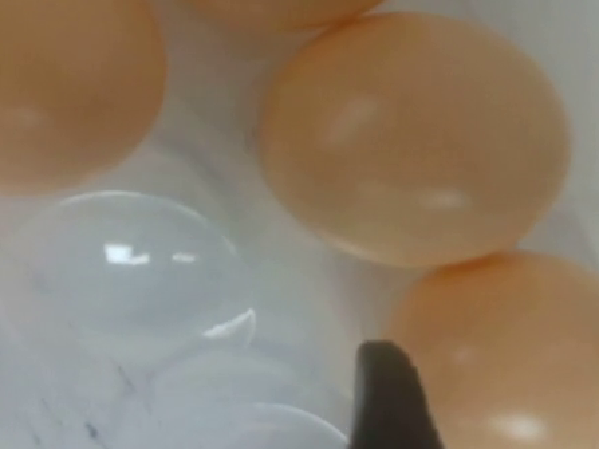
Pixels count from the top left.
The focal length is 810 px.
<question>Pick the farther one: the box at (x=142, y=275) or point (x=310, y=141).</question>
<answer>the box at (x=142, y=275)</answer>
<question>Pick the farther one: point (x=535, y=221) or point (x=397, y=445).</question>
<answer>point (x=535, y=221)</answer>
<question>Pick the farther one: point (x=149, y=353) or point (x=504, y=145).</question>
<answer>point (x=149, y=353)</answer>
<question>Pick the farther one: point (x=472, y=113) or point (x=70, y=430).</question>
<answer>point (x=70, y=430)</answer>
<question>What distance is there between point (x=149, y=353) and point (x=472, y=113)?</question>
<answer>3.0 inches</answer>
